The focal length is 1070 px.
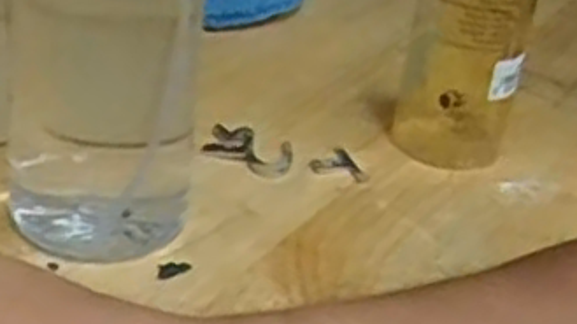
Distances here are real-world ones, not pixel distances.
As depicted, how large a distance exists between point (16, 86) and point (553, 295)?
8.03 inches

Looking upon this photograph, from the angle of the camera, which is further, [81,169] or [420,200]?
[420,200]

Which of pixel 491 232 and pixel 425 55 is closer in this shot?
pixel 491 232

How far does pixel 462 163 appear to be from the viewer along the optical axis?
19.04 inches

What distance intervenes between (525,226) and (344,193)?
76 mm

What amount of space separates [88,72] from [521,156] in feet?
0.68

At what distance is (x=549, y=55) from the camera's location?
595mm

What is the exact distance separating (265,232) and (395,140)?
104 mm

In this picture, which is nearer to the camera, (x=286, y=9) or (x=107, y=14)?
(x=107, y=14)

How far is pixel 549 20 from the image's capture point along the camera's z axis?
25.62 inches

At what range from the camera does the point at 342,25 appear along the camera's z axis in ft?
1.97

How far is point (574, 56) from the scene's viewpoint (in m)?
0.60

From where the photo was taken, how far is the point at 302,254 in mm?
399

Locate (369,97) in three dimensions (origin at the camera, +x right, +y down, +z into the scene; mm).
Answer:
(39, -32, 524)

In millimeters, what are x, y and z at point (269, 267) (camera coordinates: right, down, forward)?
(-7, 38, 390)

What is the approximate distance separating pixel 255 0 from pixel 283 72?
0.171ft

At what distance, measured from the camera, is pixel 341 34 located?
1.936 feet

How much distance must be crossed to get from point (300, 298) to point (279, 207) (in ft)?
0.19

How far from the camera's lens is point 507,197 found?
0.46 meters

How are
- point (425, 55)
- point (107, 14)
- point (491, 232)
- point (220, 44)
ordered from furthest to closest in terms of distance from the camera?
point (220, 44) → point (425, 55) → point (491, 232) → point (107, 14)

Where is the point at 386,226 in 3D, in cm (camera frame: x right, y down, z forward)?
(3.9, 2.6, 42.7)

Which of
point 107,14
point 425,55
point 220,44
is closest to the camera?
point 107,14

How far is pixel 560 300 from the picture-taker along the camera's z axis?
0.28m
